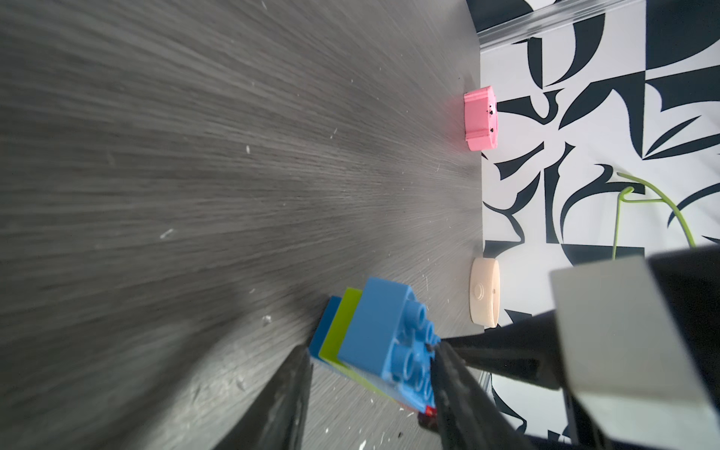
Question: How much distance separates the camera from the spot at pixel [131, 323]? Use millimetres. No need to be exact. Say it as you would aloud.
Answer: seventy-five millimetres

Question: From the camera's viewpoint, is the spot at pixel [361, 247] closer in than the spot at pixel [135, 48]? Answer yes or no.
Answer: no

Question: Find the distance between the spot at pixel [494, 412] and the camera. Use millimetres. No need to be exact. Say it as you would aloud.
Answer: sixty-three millimetres

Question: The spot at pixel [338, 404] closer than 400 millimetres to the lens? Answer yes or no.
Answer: yes

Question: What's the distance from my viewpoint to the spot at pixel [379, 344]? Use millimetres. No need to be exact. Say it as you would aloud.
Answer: seventy-nine millimetres

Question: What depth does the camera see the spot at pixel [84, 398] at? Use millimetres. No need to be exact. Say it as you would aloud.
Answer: sixty-seven millimetres

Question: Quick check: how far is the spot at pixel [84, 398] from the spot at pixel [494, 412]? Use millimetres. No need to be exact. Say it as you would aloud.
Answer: one hundred seven millimetres

